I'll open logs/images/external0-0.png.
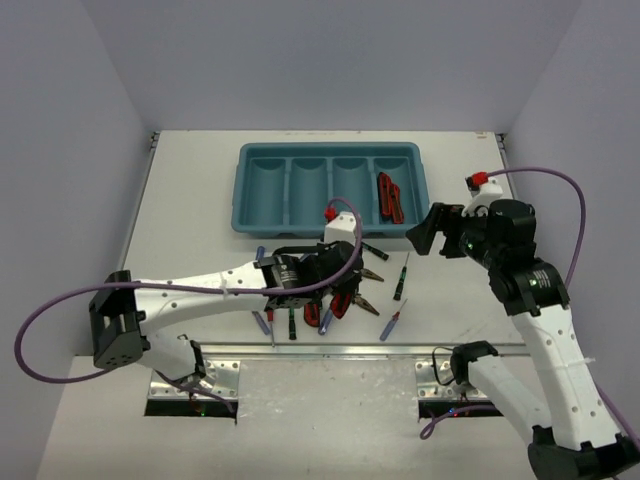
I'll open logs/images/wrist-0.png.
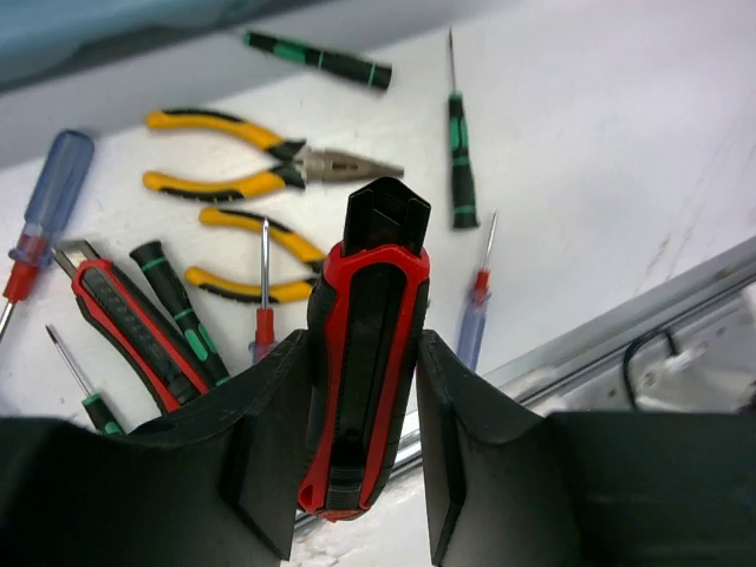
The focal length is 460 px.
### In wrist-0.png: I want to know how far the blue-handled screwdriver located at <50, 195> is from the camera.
Approximately 25.9cm

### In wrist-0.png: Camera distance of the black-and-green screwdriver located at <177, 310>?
Approximately 27.6cm

